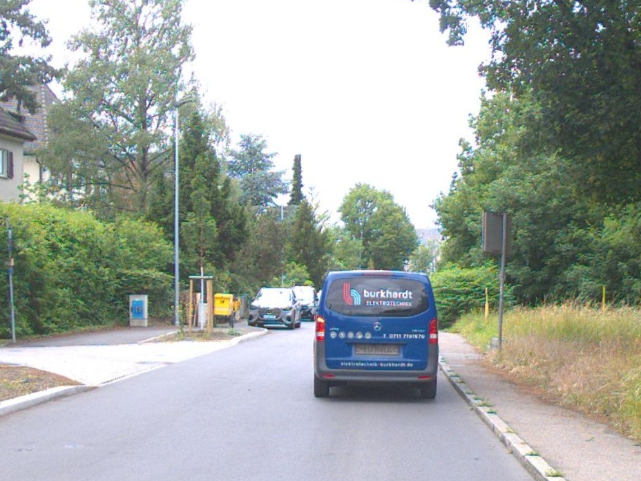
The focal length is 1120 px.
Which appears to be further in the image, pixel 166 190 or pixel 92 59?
pixel 92 59

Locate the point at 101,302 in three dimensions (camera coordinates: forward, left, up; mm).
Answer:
(40220, 7769, -2114)

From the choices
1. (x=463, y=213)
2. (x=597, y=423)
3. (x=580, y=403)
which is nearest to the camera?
(x=597, y=423)

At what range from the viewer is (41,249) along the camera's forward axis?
31199 millimetres

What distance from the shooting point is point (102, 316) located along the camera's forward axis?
40.6 meters

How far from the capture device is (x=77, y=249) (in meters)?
35.9

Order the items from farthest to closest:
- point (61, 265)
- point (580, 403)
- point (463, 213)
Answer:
point (463, 213) → point (61, 265) → point (580, 403)

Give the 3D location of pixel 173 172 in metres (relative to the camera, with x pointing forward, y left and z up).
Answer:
(47.35, 6.14, 2.71)

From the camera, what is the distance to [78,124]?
169 feet

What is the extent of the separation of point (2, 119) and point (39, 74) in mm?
8543

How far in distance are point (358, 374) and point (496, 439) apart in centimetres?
401

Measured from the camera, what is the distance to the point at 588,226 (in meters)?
48.6

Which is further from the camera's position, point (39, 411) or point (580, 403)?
point (580, 403)

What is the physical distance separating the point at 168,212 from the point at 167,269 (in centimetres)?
240

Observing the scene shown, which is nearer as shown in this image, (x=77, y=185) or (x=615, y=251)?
(x=615, y=251)

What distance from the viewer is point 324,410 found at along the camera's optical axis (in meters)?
14.7

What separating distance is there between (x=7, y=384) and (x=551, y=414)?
8.42 m

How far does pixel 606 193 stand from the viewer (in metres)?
20.9

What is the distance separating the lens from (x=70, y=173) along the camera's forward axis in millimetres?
53430

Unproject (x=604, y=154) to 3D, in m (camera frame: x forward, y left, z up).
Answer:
(20.14, -5.18, 1.50)

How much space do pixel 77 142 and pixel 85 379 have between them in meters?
33.0

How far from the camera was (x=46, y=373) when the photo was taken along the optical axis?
20.1m

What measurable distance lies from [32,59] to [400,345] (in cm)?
3572
